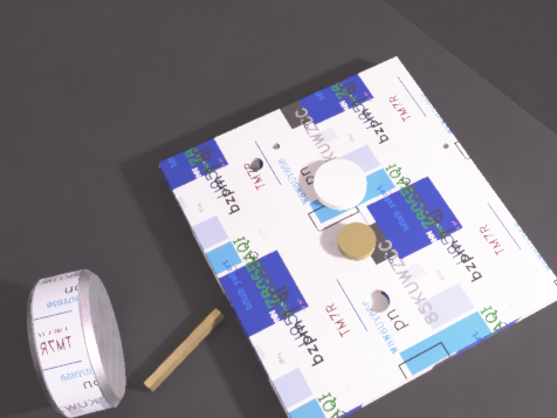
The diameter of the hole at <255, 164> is 1.1 cm.
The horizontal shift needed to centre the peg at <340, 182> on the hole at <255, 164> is 6.2 cm.
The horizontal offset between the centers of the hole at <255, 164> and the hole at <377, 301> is 13.2 cm.
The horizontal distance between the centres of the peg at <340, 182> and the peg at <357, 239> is 4.5 cm.
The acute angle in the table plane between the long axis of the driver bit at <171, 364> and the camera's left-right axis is 48°.
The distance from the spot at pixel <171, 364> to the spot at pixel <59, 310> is 9.2 cm.
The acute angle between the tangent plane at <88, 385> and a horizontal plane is 55°.
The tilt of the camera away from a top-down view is 26°.
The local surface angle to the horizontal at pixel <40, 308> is 15°.
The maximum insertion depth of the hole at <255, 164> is 1.4 cm.
